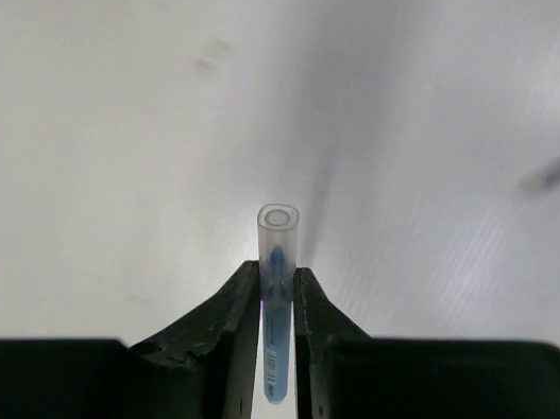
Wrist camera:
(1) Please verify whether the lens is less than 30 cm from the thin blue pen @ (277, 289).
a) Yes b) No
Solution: a)
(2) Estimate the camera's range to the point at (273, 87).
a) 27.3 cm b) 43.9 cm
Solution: a)
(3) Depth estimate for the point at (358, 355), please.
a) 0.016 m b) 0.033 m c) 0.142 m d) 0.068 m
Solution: b)
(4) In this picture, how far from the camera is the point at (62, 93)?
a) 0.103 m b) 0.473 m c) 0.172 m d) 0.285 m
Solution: d)
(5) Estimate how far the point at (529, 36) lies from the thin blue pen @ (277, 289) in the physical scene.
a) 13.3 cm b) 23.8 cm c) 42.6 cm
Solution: b)
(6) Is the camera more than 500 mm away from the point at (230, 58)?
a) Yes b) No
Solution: b)
